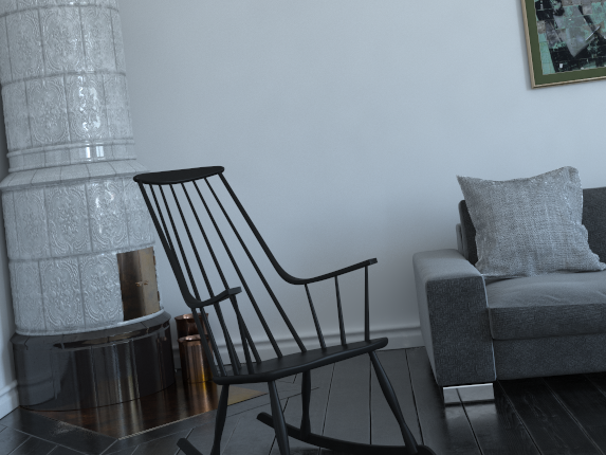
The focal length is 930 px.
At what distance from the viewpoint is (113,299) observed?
423cm

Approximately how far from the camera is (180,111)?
15.6ft

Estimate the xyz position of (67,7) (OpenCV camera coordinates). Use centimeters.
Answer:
(-108, -101, 417)

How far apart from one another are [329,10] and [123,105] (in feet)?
3.81

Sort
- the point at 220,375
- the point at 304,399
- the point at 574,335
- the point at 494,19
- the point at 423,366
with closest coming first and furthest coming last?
the point at 220,375 → the point at 304,399 → the point at 574,335 → the point at 423,366 → the point at 494,19

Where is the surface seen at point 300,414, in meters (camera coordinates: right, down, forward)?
(-0.01, 0.73, 3.73)

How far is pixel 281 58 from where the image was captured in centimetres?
471

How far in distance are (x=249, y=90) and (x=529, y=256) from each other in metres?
1.65

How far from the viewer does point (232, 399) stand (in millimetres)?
4071

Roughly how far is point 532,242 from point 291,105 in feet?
4.72

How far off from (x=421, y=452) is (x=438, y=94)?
2203mm

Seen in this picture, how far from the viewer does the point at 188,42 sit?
186 inches

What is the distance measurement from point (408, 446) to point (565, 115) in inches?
89.9

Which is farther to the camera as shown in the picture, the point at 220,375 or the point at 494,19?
the point at 494,19

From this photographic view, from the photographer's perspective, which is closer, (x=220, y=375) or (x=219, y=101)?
(x=220, y=375)

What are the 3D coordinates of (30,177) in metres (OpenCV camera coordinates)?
(-1.24, -0.23, 4.17)

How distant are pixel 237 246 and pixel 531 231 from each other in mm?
1533

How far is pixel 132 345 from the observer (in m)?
4.26

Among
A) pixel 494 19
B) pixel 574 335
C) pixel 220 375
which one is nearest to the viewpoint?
pixel 220 375

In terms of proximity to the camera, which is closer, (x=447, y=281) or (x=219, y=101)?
(x=447, y=281)

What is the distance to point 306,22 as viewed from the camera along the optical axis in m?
4.69

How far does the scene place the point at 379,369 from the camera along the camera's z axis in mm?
2993

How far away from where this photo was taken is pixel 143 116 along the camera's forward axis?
15.7 feet
